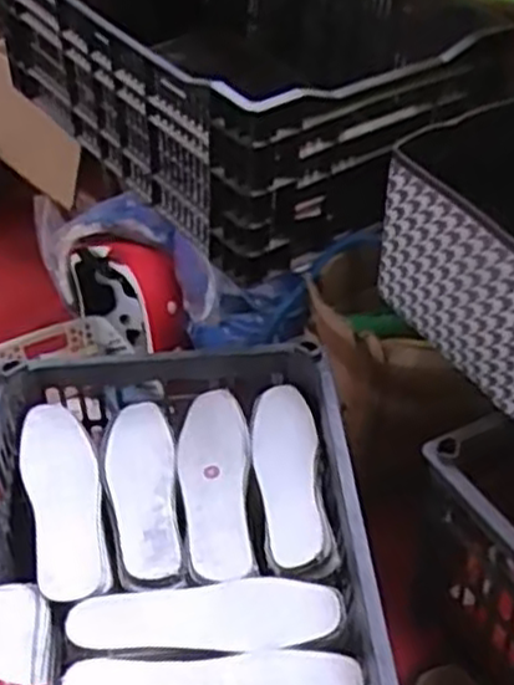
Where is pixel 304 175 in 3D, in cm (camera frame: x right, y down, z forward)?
(5.1, -18.1, 93.7)

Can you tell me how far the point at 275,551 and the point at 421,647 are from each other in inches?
9.88

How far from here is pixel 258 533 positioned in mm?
810

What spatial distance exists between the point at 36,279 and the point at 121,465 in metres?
0.834

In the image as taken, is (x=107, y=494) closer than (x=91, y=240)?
Yes

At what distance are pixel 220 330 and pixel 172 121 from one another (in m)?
0.274

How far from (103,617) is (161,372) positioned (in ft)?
0.928

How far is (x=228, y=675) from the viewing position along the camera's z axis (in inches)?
27.11

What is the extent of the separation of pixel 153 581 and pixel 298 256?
0.426 meters

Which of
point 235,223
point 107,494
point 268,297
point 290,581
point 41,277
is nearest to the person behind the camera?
point 290,581

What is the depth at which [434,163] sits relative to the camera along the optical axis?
911 mm

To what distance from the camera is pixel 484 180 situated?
3.148 feet

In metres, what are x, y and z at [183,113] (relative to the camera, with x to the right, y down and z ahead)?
(-0.081, -0.254, 0.964)

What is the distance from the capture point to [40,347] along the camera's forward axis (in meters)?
1.289

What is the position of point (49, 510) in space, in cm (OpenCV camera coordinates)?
(-20.0, 16.2, 83.8)

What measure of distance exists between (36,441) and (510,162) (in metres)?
0.591

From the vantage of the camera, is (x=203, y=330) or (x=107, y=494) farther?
(x=203, y=330)

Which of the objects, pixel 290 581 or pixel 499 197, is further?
pixel 499 197

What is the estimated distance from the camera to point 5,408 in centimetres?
88.7

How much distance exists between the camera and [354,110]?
3.024 ft

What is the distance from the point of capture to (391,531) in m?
0.992

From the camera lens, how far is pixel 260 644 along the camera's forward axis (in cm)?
70.3

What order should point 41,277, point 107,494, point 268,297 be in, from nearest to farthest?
point 107,494
point 268,297
point 41,277
